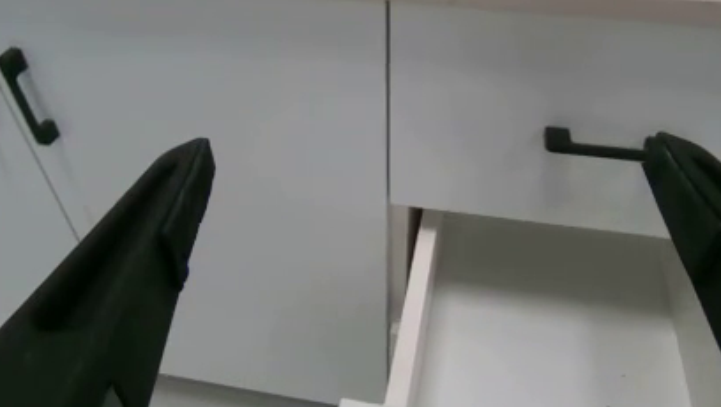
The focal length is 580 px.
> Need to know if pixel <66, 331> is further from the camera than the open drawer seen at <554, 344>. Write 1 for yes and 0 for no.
0
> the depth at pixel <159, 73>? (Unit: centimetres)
52.1 centimetres
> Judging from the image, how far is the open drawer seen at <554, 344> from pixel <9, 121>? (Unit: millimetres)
628 millimetres
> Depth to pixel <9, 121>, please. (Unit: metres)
0.605 metres
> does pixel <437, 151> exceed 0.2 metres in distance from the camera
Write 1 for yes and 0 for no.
1
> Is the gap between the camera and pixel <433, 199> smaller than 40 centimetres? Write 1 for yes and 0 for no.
0
